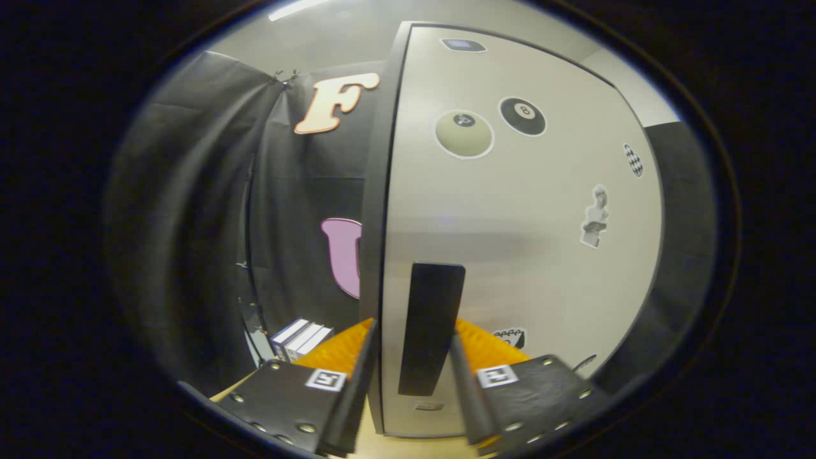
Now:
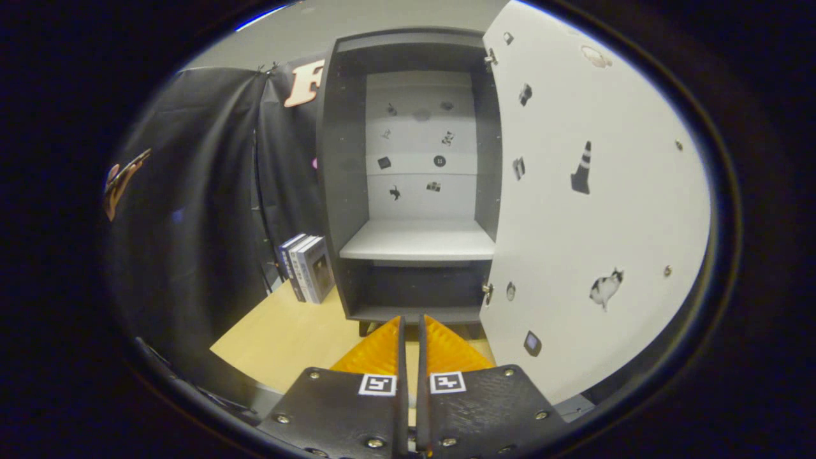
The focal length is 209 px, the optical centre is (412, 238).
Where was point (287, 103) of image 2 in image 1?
[298, 129]
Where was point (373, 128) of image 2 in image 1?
hidden
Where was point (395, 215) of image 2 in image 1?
hidden
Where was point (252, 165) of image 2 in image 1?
[244, 206]
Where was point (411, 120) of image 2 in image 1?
hidden
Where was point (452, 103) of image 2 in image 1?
hidden
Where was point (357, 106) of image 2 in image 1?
hidden
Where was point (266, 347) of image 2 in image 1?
out of view
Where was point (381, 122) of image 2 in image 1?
hidden
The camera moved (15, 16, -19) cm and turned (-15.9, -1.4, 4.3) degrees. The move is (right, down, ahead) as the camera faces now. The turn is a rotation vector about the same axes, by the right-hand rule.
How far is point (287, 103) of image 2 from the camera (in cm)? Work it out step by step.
In image 1: (298, 129)
Lens distortion: too large to triangulate
Depth: about 62.3 cm
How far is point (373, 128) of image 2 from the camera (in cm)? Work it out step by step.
In image 1: hidden, so can't triangulate
Depth: about 55.5 cm
